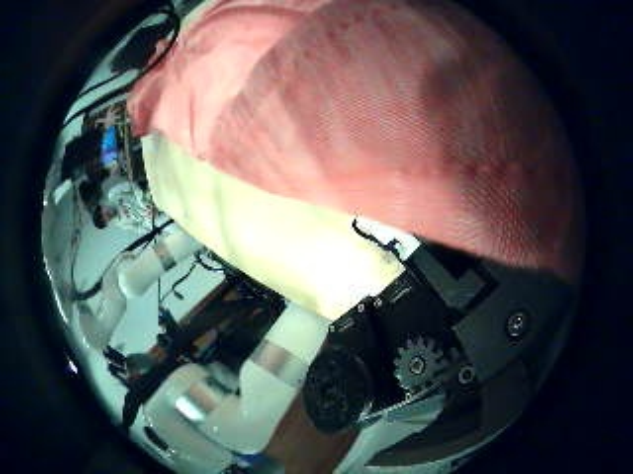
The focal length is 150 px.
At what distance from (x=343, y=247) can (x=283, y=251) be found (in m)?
0.082

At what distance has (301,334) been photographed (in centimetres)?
21.2

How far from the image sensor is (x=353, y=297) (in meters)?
0.177

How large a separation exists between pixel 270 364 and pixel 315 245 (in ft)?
0.626

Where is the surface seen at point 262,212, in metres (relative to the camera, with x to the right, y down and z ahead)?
(-0.060, -0.025, 0.175)

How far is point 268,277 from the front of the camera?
249mm

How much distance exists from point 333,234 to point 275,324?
8.00 inches

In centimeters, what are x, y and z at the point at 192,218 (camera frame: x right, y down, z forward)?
(-28.5, -3.6, 29.8)

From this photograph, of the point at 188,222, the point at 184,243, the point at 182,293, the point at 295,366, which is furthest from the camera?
the point at 182,293

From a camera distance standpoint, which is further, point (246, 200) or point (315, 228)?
point (246, 200)

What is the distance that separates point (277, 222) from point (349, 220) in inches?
3.29

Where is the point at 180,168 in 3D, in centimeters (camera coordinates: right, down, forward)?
(-27.1, -13.4, 22.9)

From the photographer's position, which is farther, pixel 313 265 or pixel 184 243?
pixel 184 243

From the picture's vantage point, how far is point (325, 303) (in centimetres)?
21.0

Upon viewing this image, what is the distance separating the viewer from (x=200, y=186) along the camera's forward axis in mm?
218

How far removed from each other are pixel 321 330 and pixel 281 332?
69 mm

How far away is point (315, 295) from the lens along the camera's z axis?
0.689 feet

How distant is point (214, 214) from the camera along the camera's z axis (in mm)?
235

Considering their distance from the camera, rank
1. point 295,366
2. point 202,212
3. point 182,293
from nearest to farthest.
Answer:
point 295,366, point 202,212, point 182,293

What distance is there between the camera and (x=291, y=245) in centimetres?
18.0

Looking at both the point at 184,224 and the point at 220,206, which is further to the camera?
the point at 184,224

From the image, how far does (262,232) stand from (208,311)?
31.1 centimetres

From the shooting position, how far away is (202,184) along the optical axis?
21.3 cm
